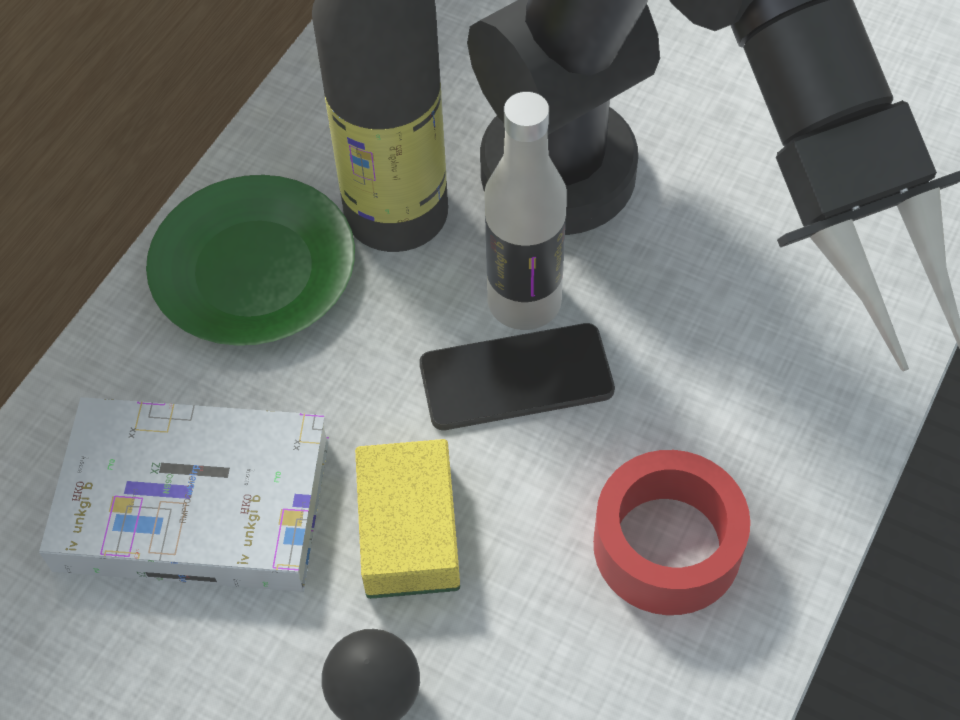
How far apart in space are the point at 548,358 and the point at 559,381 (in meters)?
0.022

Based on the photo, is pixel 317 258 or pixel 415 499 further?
pixel 317 258

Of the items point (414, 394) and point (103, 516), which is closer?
point (103, 516)

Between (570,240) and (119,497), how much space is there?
1.377 ft

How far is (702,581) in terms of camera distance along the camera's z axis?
1026mm

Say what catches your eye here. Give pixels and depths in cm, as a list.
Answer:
- phone (516, 376): 116.0 cm
- ball (370, 676): 97.7 cm

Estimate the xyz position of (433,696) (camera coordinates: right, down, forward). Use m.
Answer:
(-0.032, 0.233, 1.037)

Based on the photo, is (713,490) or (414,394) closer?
(713,490)

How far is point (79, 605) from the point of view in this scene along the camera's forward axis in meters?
1.077

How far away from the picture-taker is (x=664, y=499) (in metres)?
1.112

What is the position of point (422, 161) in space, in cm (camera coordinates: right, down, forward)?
(-4.4, -15.3, 115.0)

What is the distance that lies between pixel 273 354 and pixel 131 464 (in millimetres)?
151

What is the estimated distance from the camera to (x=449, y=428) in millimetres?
1143

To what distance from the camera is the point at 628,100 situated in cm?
131.5

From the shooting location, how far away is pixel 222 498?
42.56 inches

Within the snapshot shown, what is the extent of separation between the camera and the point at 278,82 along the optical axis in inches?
52.51

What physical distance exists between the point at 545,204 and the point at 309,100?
1.128ft

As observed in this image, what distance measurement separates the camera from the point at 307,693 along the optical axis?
1.040m
